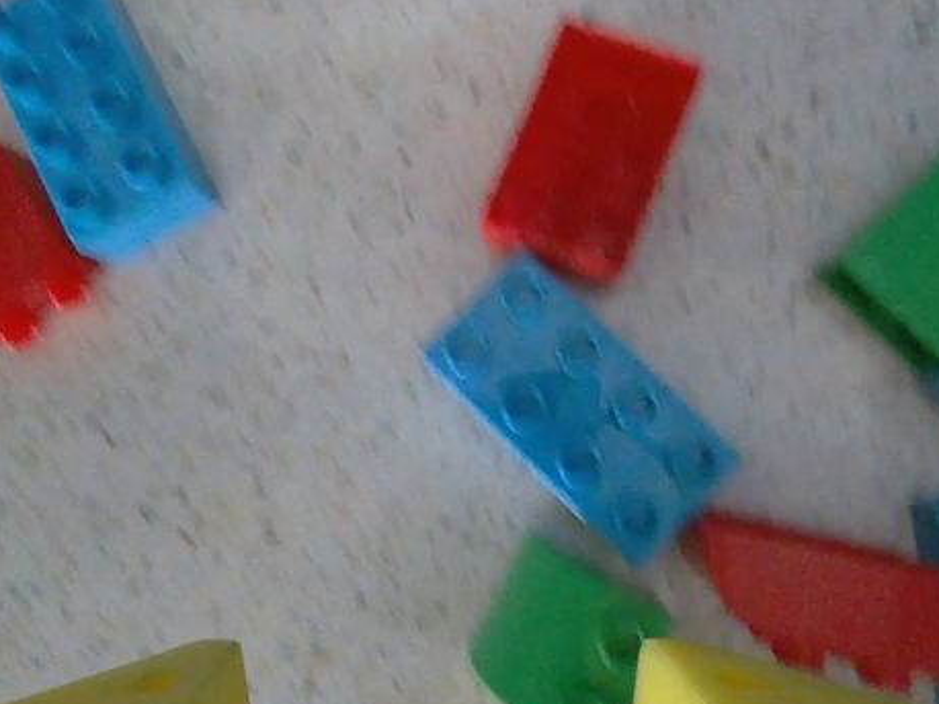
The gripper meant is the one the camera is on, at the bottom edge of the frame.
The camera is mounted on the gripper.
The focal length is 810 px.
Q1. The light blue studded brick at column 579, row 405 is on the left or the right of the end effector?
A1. right

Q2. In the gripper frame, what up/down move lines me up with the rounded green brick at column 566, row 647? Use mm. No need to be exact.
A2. 41 mm down

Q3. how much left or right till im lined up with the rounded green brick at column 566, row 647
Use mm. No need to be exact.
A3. 25 mm right

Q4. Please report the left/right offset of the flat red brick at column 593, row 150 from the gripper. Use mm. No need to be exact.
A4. 32 mm right

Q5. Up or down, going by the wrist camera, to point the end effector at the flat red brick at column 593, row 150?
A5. up

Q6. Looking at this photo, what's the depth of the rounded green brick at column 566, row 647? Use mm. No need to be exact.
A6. roughly 153 mm

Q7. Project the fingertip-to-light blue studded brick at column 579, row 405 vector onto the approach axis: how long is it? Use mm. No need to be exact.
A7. roughly 78 mm

